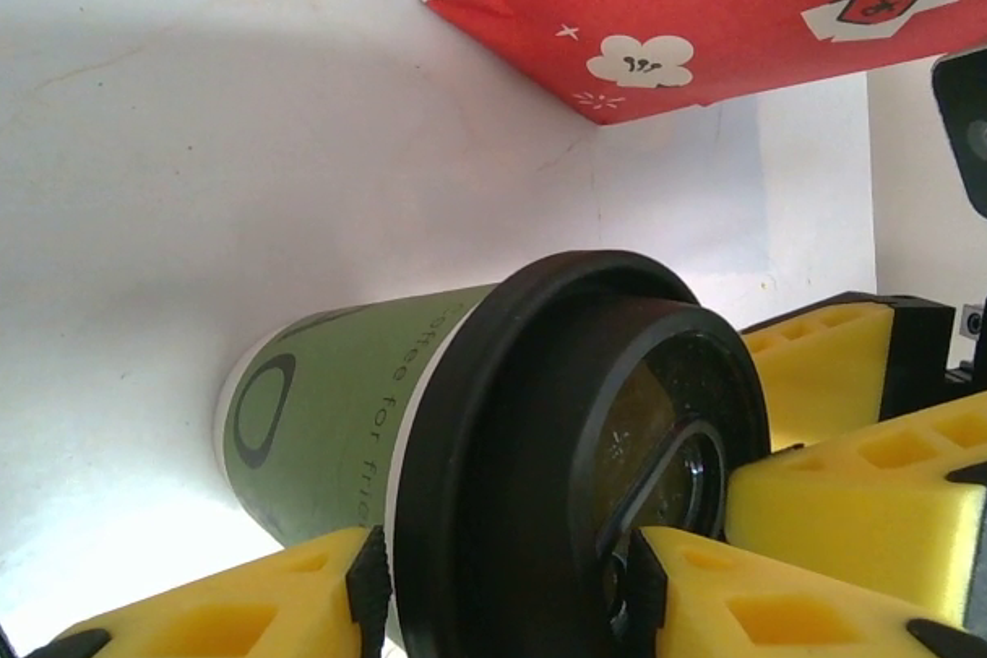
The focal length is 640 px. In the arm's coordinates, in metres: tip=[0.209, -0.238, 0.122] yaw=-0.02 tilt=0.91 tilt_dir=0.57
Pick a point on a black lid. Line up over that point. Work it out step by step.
Black lid: at (521, 491)
Spot straight below the gripper: (506, 558)
Error right in the image ~ -0.003 m
Error up in the image ~ 0.012 m
Image right, in the arm's axes = (cos(yaw), sin(yaw)) = (cos(-0.02), sin(-0.02)) = (1.000, -0.020)
Image up, in the arm's axes = (-sin(yaw), cos(yaw)) = (0.020, 1.000)
Move = error right * image right + error up * image up = -0.003 * (1.000, -0.020) + 0.012 * (0.020, 1.000) = (-0.003, 0.012) m
New position = tip + move = (0.209, -0.238) + (-0.003, 0.012) = (0.206, -0.226) m
Length of the move = sqrt((-0.003)**2 + 0.012**2) = 0.012 m
Lined up before moving (within 0.02 m)? 0.012 < 0.02, so yes
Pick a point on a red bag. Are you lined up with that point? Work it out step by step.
Red bag: at (637, 25)
Spot straight below the gripper: (506, 558)
Error right in the image ~ 0.104 m
Error up in the image ~ 0.126 m
Image right, in the arm's axes = (cos(yaw), sin(yaw)) = (cos(-0.02), sin(-0.02)) = (1.000, -0.020)
Image up, in the arm's axes = (-sin(yaw), cos(yaw)) = (0.020, 1.000)
Move = error right * image right + error up * image up = 0.104 * (1.000, -0.020) + 0.126 * (0.020, 1.000) = (0.107, 0.124) m
New position = tip + move = (0.209, -0.238) + (0.107, 0.124) = (0.316, -0.114) m
Length of the move = sqrt(0.107**2 + 0.124**2) = 0.164 m
Lined up (within 0.02 m)? 0.164 >= 0.02, so no
